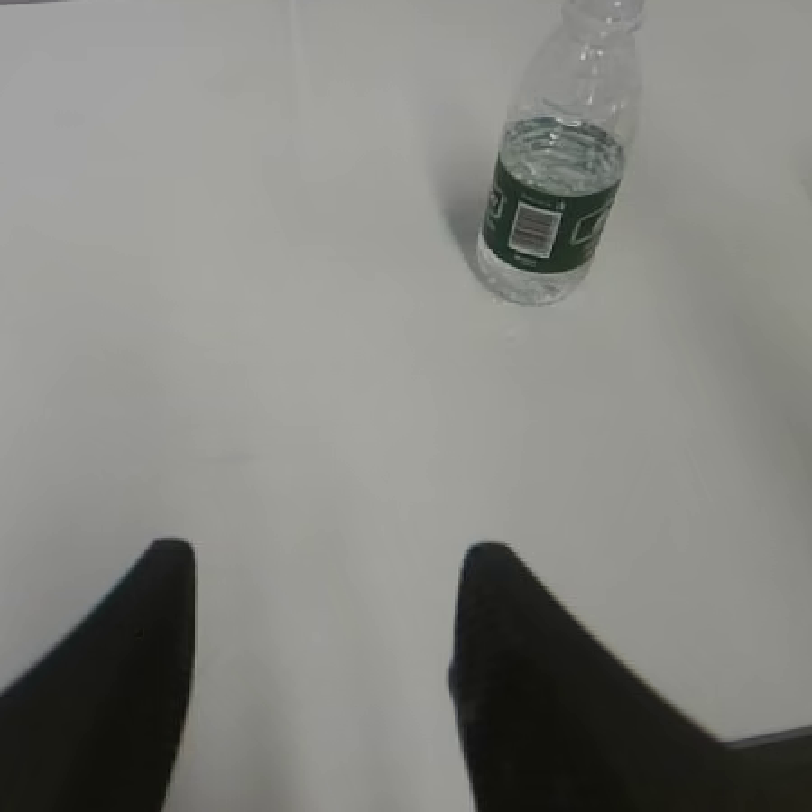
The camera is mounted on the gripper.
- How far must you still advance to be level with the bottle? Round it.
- About 11 in.
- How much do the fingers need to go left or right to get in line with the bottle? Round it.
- Right: 4 in.
